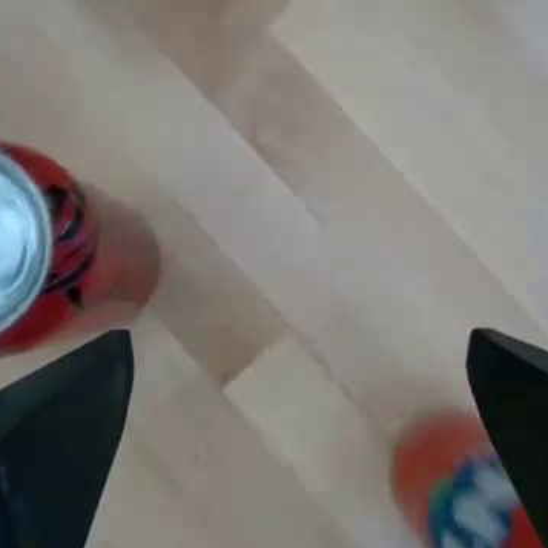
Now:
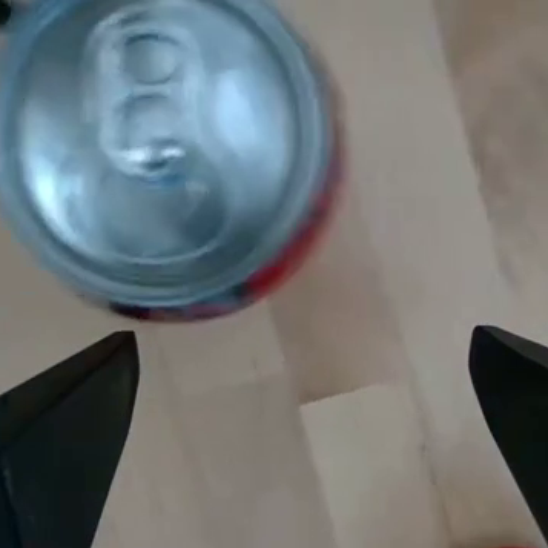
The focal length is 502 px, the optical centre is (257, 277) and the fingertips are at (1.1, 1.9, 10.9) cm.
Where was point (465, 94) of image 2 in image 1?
[228, 110]
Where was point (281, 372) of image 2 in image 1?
[198, 371]
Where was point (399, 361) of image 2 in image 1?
[276, 320]
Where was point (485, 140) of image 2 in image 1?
[260, 136]
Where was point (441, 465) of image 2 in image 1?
[349, 383]
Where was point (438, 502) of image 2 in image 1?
[362, 411]
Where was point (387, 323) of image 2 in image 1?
[254, 295]
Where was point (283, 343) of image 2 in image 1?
[186, 347]
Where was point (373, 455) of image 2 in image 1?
[295, 399]
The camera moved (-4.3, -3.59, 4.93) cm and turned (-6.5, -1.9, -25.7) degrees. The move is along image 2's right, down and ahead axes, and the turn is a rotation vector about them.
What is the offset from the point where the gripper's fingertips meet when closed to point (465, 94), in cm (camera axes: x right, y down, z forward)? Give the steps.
In image 1: (228, 110)
Lens distortion: small
With the camera's turn undone = (228, 110) rotated by (6.5, 1.9, 25.7) degrees = (335, 54)
Disparity in x = 335 − 465 = -130 px
Pixels from centre = 335 − 257 = 78 px
Depth = (focal length × move right − pixels from centre × move ahead) / disparity = (502 × (-4.3) − 78 × 4.93) / (-130) = (-2158.6 − 384.54) / (-130) = -2543.14 / (-130) = 19.6 cm
Right of the camera ≈ 8.2 cm
Down from the camera ≈ -7.2 cm
Offset = (right, down, depth) − fingertips = (8.2, -7.2, 19.6) − (1.1, 1.9, 10.9) = (7.1, -9.1, 8.7) cm
Is that point where the fingertips would close? no
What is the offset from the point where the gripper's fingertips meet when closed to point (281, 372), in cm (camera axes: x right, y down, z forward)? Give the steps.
In image 1: (198, 371)
Lens distortion: small
With the camera's turn undone = (198, 371) rotated by (6.5, 1.9, 25.7) degrees = (193, 284)
Disparity in x = 193 − 281 = -88 px
Pixels from centre = 193 − 257 = -64 px
Depth = (focal length × move right − pixels from centre × move ahead) / disparity = (502 × (-4.3) − (-64) × 4.93) / (-88) = (-2158.6 − (-315.52)) / (-88) = -1843.08 / (-88) = 20.9 cm
Right of the camera = (x − centre x) × depth / focal length = (281 − 257) × 20.9 / 502 = 1.0 cm
Down from the camera = (y − centre y) × depth / focal length = (372 − 277) × 20.9 / 502 = 4.0 cm
Offset = (right, down, depth) − fingertips = (1.0, 4.0, 20.9) − (1.1, 1.9, 10.9) = (-0.1, 2.1, 10.0) cm
Is that point where the fingertips would close? no
